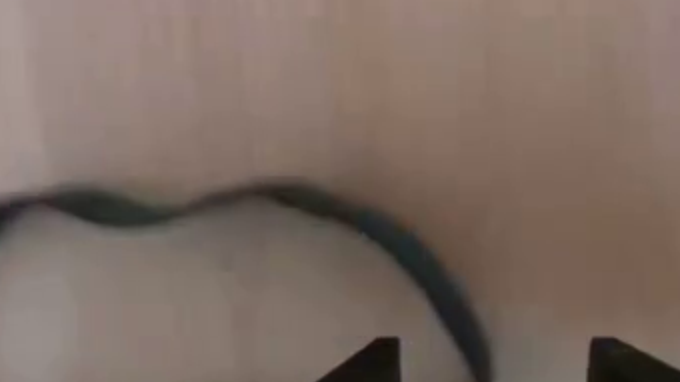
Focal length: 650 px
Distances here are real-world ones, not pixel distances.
Straight-line distance, the spot at pixel <225, 279> to the spot at pixel <287, 71>: 1.7 inches.
Looking through the camera, the spot at pixel <33, 193> is about 5.9 inches away.
The distance from the camera to the spot at pixel <515, 307> comes out to 4.7 inches.
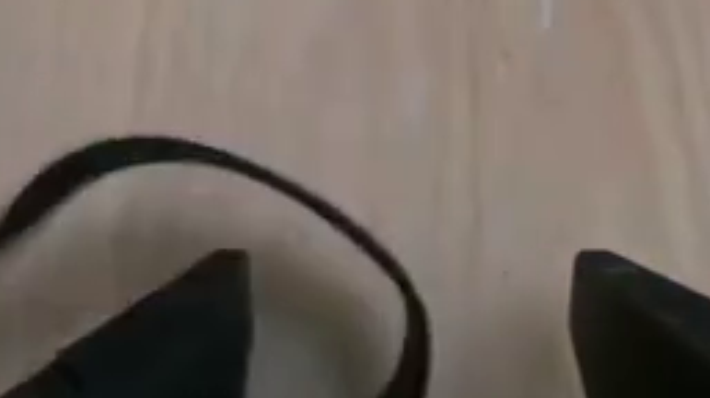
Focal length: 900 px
Straight-line distance, the spot at pixel <432, 310> to the spot at pixel <247, 183>: 1.1 inches.
Looking through the camera, the spot at pixel <247, 183> is about 4.6 inches away.
The distance from the camera to the spot at pixel <432, 310> comes out to 4.5 inches.
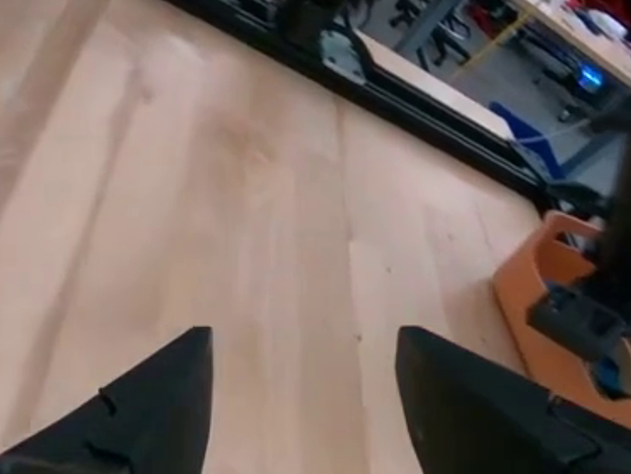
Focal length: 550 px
Straight-line distance, the spot at pixel <137, 65> to the table near <296, 412>: 11.1 inches.
Looking through the camera, the table near <296, 412> is about 12.1 inches away.
The distance from the camera to the spot at pixel <356, 121> comes out to 22.1 inches.
